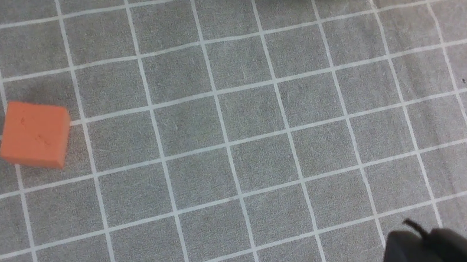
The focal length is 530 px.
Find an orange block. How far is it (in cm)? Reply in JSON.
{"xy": [35, 134], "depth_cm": 34.5}
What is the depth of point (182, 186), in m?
0.39
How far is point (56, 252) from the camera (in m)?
0.37
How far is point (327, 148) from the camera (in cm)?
41.9
